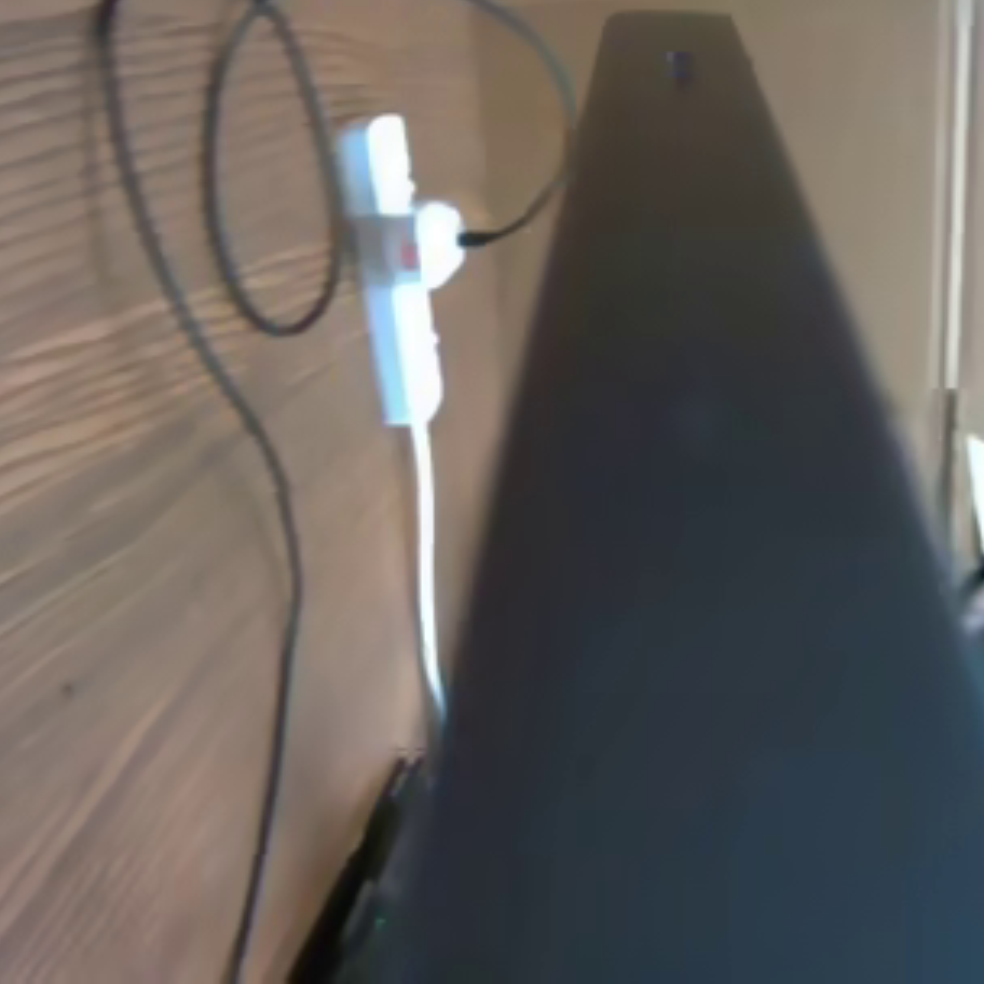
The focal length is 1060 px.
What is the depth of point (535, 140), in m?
0.99
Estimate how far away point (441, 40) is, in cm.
86.5
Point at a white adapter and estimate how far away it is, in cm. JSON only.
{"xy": [406, 234], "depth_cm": 65.8}
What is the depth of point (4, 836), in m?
0.35
